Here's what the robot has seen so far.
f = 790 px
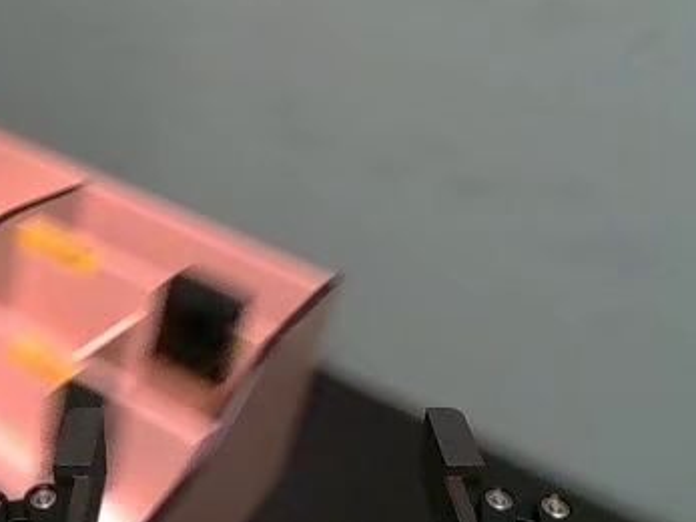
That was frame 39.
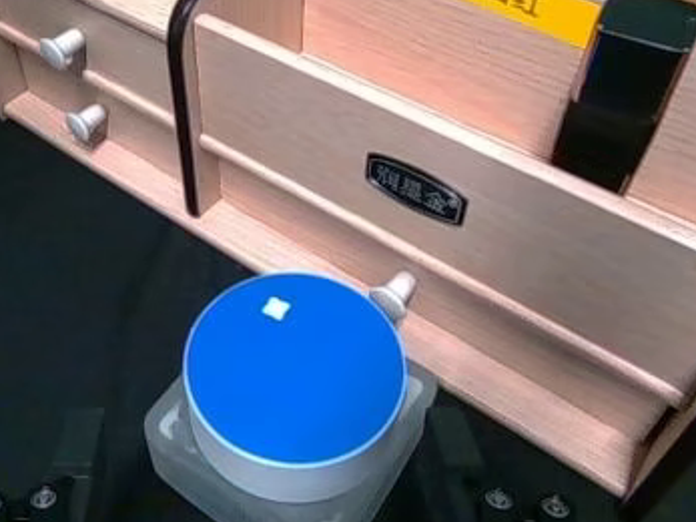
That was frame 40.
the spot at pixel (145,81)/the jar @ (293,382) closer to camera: the jar @ (293,382)
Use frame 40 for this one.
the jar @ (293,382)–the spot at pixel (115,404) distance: 0.08 meters
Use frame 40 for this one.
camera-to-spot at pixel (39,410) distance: 0.24 meters
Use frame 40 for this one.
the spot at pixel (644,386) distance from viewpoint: 0.21 meters
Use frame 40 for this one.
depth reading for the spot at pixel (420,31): 0.25 meters
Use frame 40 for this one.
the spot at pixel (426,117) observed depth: 0.20 meters
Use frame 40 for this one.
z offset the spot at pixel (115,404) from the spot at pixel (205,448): 0.05 meters
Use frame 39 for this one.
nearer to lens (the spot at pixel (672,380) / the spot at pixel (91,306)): the spot at pixel (91,306)
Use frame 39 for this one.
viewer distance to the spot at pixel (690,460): 0.56 meters
